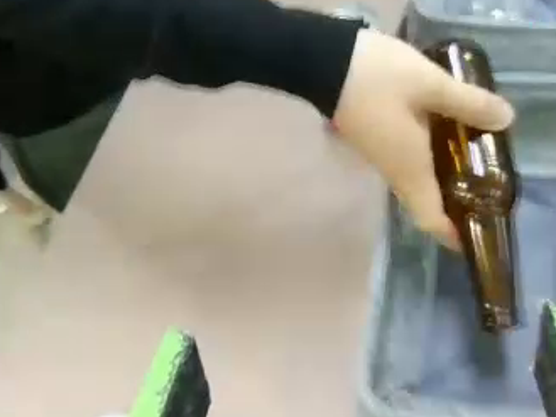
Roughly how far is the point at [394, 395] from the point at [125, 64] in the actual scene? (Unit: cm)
The distance of the point at [394, 395] from the point at [125, 64] is about 28.0 centimeters.
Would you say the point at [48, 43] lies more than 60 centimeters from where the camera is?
no
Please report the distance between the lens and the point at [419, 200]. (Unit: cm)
In this image, the depth of the point at [419, 200] is roughly 35.5 centimeters.
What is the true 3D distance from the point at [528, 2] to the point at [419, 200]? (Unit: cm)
The 3D distance between the point at [528, 2] and the point at [419, 200] comes to 39.7 centimeters.
